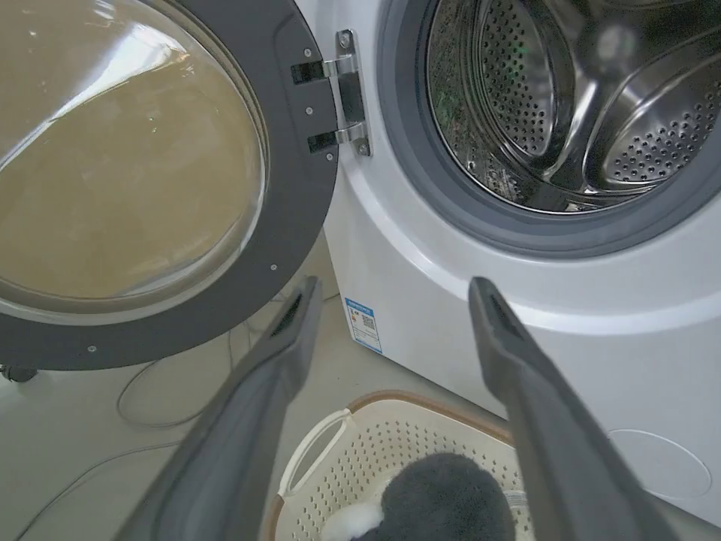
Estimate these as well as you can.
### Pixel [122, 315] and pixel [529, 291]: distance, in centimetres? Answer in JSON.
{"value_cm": 45.4}

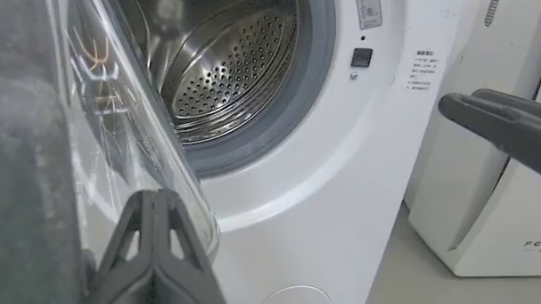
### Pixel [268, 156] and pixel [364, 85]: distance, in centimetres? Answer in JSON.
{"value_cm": 14.4}

